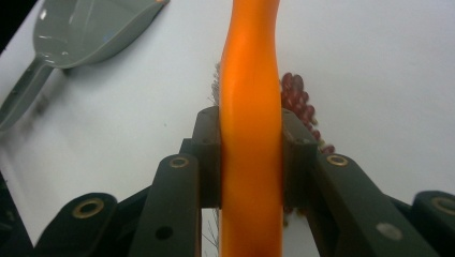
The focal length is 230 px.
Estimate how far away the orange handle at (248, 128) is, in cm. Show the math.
Real size ≈ 2.1 cm
Edges: (221, 128), (280, 128)
Size in pixels = 280 - 221 = 59 px
Distance = focal length * real size / size in pixels = 230 * 2.1 / 59 = 8.2 cm
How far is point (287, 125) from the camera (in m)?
0.09
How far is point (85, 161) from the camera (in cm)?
26.2
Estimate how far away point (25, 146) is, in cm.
31.1
